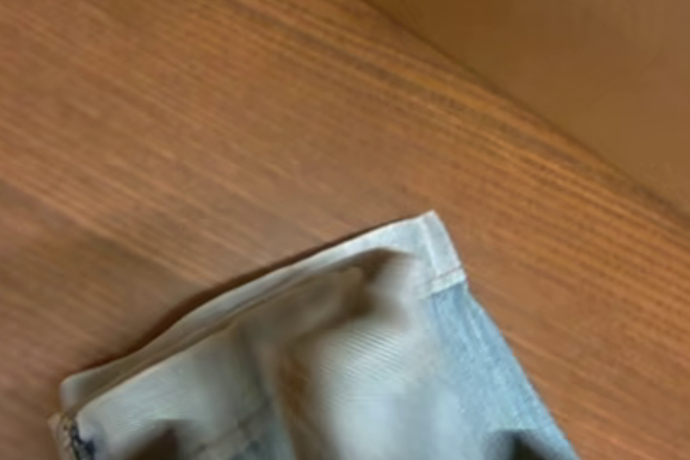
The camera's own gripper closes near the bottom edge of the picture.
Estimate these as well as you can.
Relative to the gripper, the denim is on the left.
